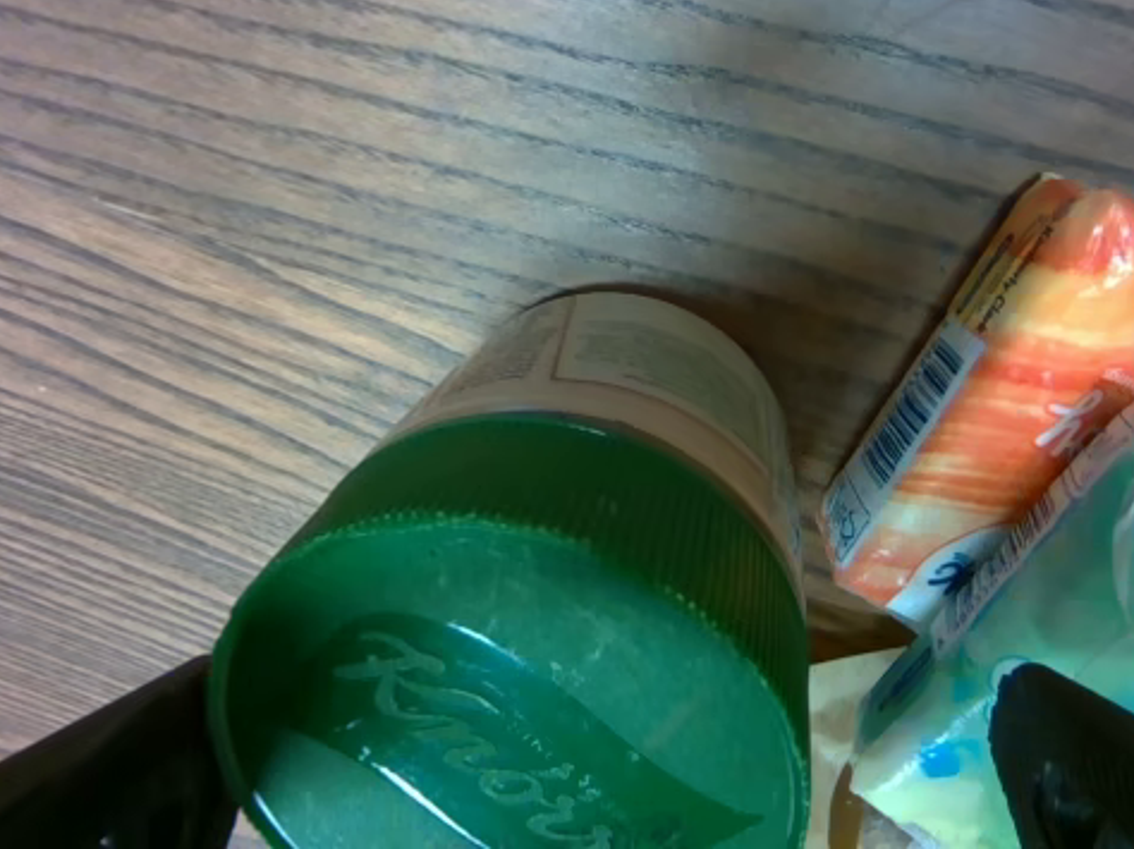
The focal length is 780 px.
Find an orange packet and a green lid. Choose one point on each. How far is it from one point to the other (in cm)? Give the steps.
Orange packet: pixel (1116, 309), depth ≈ 10.9 cm
Green lid: pixel (508, 670), depth ≈ 7.5 cm
Gap across the image ≈ 9.0 cm
Depth gap = 10.9 - 7.5 = 3.4 cm
Straight-line distance = √(gap across the image² + depth gap²) = √(9.0² + 3.4²) = 9.6 cm
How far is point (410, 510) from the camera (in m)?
0.072
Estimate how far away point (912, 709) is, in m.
0.122
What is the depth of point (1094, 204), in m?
0.106
